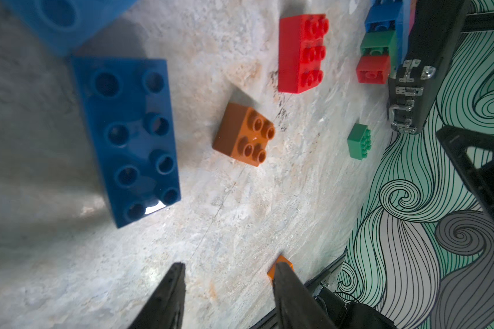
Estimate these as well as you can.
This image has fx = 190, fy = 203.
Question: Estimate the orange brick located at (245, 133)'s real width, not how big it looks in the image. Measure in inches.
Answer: 1.4 inches

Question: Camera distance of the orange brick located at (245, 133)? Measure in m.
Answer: 0.124 metres

